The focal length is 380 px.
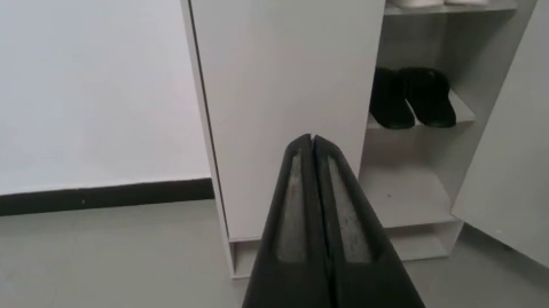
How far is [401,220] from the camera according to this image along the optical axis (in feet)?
2.609

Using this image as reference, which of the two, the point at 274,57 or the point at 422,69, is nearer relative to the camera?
the point at 274,57

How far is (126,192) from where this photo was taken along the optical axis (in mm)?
992

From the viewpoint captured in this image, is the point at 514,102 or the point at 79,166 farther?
the point at 79,166

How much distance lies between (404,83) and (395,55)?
0.094m

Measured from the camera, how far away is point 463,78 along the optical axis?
2.442 ft

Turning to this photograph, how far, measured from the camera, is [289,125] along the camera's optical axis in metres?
0.581

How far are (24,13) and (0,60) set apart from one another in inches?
4.74

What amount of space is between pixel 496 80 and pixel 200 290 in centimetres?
72.6

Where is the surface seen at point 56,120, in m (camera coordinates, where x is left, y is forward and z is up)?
(0.490, 0.855, 0.074)

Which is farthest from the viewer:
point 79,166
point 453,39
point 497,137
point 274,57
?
point 79,166

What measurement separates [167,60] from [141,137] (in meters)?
0.215

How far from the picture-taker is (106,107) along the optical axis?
0.847 m

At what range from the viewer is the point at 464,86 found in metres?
0.741

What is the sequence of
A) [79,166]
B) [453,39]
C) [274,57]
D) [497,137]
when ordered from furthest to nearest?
[79,166] → [453,39] → [497,137] → [274,57]

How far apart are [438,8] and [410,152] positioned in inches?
17.99

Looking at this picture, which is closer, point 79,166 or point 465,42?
point 465,42

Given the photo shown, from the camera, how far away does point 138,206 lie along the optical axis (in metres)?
1.024

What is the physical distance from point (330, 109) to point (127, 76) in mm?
470

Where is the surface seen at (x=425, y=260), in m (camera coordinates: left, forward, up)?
(-0.362, 0.886, -0.256)

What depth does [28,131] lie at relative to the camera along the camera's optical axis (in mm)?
864

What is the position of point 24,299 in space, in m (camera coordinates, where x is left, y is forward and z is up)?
(0.557, 0.835, -0.325)

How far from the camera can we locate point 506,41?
60.9 cm
